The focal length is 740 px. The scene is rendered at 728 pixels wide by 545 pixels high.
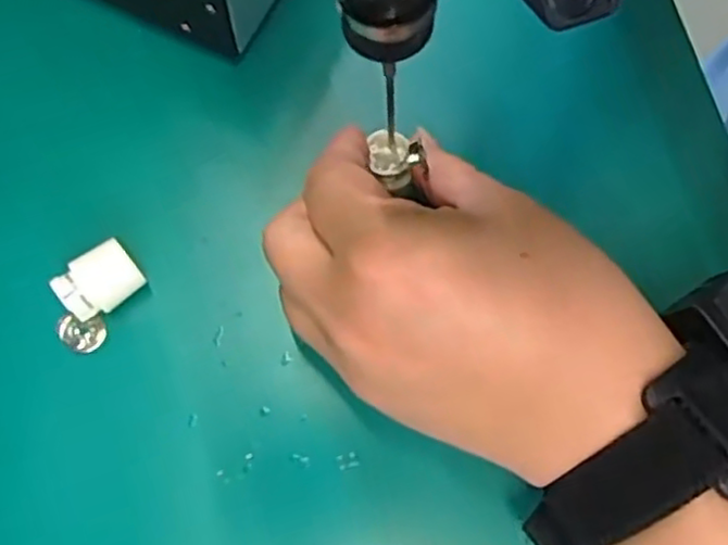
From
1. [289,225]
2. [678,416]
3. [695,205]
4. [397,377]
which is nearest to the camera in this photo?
[678,416]

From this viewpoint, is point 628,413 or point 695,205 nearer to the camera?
point 628,413

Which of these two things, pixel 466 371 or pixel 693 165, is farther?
pixel 693 165

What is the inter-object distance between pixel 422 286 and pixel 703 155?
14.9 centimetres

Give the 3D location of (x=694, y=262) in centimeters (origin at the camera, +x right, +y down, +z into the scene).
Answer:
(12.5, -0.4, 27.8)

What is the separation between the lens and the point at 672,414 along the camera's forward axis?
7.32 inches

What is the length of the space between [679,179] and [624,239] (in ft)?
0.099

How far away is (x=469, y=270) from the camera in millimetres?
195

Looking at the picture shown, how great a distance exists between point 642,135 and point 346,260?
0.488 ft

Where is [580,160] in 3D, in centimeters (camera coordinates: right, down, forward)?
(8.5, -4.4, 29.1)

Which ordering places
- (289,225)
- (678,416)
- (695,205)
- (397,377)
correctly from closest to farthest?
1. (678,416)
2. (397,377)
3. (289,225)
4. (695,205)

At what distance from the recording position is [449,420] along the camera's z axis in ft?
0.706

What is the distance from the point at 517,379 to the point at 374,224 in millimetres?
57

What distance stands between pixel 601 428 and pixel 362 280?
0.242 feet

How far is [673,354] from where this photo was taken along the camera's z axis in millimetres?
195

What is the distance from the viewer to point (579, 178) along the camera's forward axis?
0.292m

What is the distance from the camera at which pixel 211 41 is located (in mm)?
286

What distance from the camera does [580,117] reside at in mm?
288

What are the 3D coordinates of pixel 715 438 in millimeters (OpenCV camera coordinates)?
(87, 41, 184)

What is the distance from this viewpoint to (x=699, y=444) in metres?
0.184

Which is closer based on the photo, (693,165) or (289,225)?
(289,225)

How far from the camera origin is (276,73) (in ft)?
0.980
